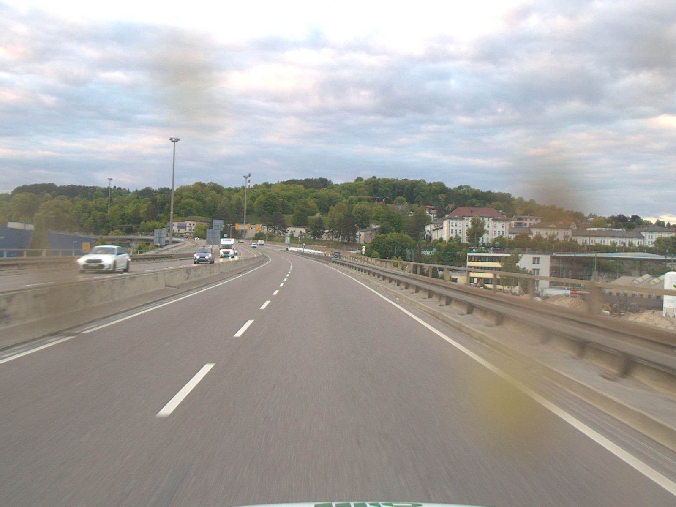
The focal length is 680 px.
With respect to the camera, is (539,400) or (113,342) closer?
(539,400)

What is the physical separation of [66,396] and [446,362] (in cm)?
497

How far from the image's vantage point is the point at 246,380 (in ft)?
26.1

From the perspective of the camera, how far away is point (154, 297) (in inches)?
814

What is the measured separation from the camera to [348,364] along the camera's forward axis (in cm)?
918

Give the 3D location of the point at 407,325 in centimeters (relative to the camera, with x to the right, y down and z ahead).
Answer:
(150, 147, 1468)

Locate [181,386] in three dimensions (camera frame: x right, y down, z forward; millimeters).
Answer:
(-1739, 1411, 7598)

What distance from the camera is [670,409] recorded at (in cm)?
599

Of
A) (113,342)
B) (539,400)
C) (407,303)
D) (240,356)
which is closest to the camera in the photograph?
(539,400)

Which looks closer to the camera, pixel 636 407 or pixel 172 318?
pixel 636 407

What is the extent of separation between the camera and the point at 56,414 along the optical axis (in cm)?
629

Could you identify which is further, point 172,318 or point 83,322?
point 172,318

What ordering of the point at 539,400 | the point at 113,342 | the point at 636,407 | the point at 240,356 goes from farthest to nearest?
the point at 113,342 > the point at 240,356 > the point at 539,400 > the point at 636,407

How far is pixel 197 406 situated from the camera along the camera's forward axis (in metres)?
6.74

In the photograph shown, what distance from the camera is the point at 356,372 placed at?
28.2ft

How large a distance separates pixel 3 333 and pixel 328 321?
6.58m

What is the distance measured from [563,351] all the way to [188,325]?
762 centimetres

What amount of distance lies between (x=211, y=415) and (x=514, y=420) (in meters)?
2.83

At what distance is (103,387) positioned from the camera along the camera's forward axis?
7.59m

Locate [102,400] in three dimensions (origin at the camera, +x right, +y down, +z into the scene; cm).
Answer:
(-236, 141, 685)

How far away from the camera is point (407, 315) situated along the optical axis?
16.5 m

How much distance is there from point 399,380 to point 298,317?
307 inches

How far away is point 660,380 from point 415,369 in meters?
2.95
